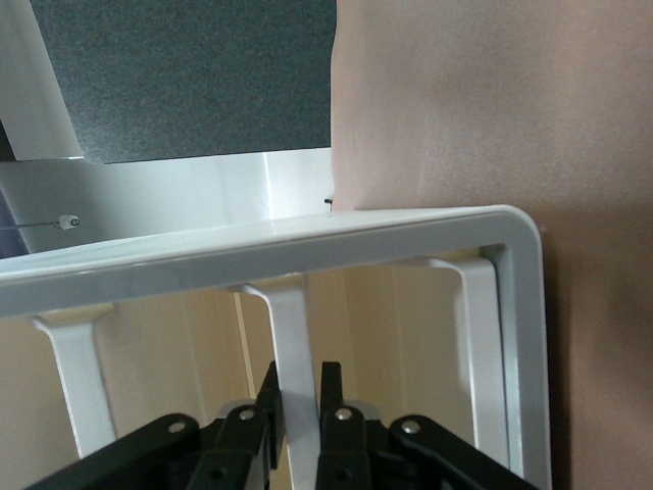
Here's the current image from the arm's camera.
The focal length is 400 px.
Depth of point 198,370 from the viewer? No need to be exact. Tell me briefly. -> 226mm or so.
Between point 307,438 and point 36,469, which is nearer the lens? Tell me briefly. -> Going with point 307,438.
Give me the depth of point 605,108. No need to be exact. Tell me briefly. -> 114mm from the camera.
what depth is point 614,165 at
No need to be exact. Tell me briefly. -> About 113mm from the camera.
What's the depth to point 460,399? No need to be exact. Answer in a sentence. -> It's roughly 168mm from the lens.
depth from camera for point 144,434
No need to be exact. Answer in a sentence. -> I'd say 108mm.
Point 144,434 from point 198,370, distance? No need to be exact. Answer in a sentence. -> It's about 121mm.
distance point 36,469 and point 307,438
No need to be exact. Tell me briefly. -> 143mm
